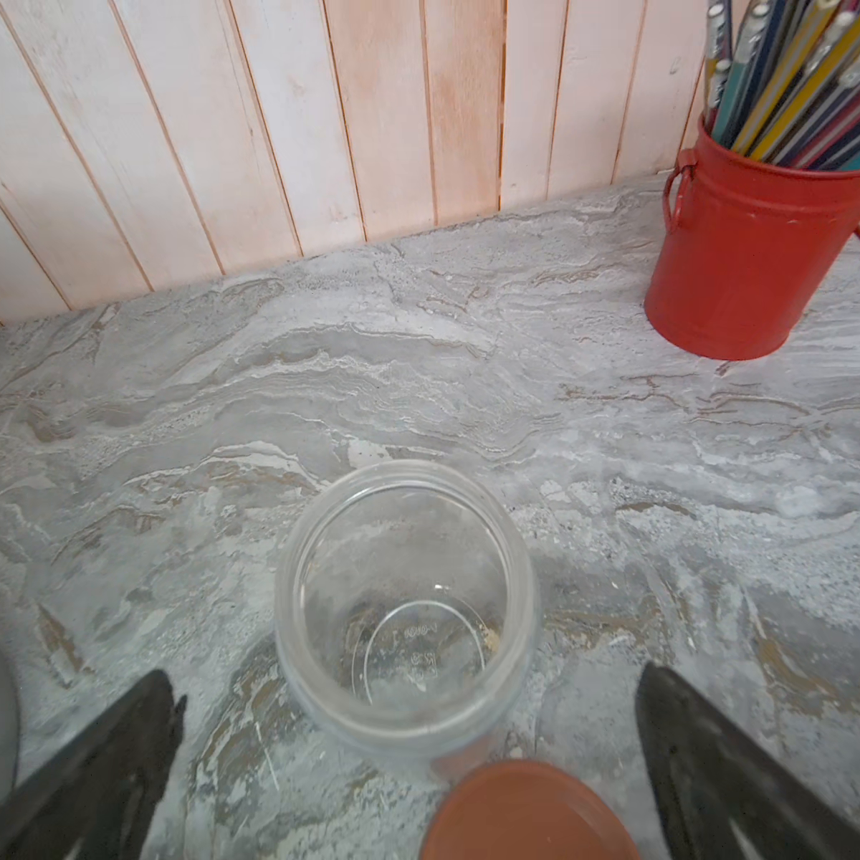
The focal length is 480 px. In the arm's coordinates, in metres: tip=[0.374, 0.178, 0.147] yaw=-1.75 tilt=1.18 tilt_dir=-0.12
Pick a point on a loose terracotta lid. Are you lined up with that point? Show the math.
Loose terracotta lid: pixel (528, 816)
Going straight down, the gripper lands at: (439, 742)
Error right in the image ≈ 0.025 m
Error up in the image ≈ -0.011 m
Image right, in the arm's axes = (cos(yaw), sin(yaw)) = (cos(-1.75), sin(-1.75)) = (-0.178, -0.984)
Image up, in the arm's axes = (-sin(yaw), cos(yaw)) = (0.984, -0.178)
Move = error right × image right + error up × image up = 0.025 × (-0.178, -0.984) + (-0.011) × (0.984, -0.178) = (-0.015, -0.023) m
New position = tip + move = (0.374, 0.178) + (-0.015, -0.023) = (0.359, 0.155) m
Length of the move = √((-0.015)² + (-0.023)²) = 0.027 m
Lined up (within 0.02 m)? 0.027 ≥ 0.02, so no
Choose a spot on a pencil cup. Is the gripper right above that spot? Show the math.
Pencil cup: pixel (734, 251)
Going straight down, the gripper lands at: (439, 742)
Error right in the image ≈ 0.171 m
Error up in the image ≈ 0.220 m
Image right, in the arm's axes = (cos(yaw), sin(yaw)) = (cos(-1.75), sin(-1.75)) = (-0.178, -0.984)
Image up, in the arm's axes = (-sin(yaw), cos(yaw)) = (0.984, -0.178)
Move = error right × image right + error up × image up = 0.171 × (-0.178, -0.984) + 0.220 × (0.984, -0.178) = (0.186, -0.207) m
New position = tip + move = (0.374, 0.178) + (0.186, -0.207) = (0.560, -0.029) m
Length of the move = √(0.186² + (-0.207)²) = 0.278 m
Lined up (within 0.02 m)? 0.278 ≥ 0.02, so no
